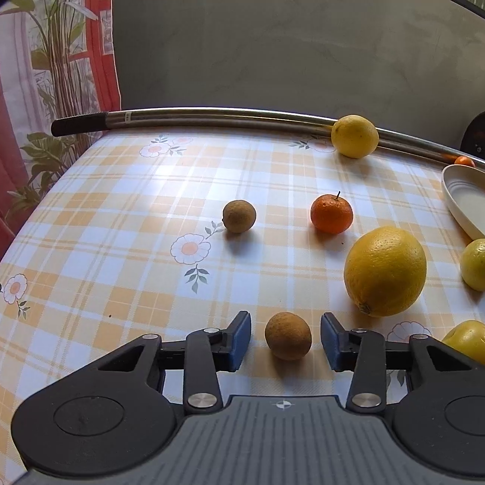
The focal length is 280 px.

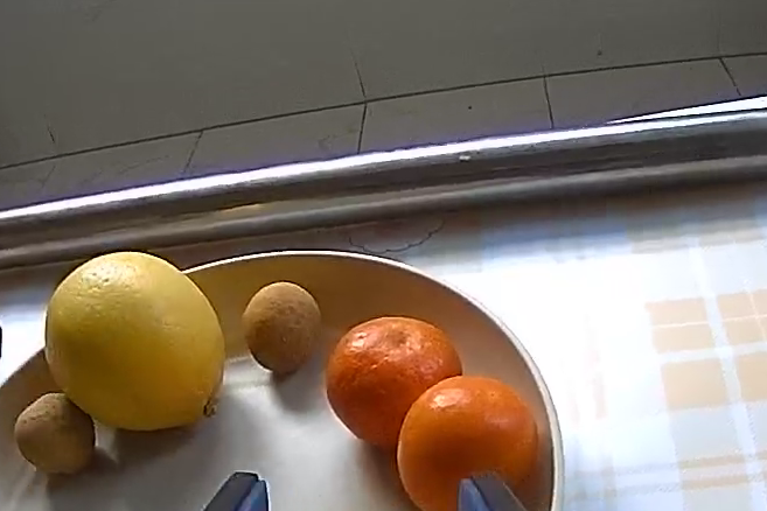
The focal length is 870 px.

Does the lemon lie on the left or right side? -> left
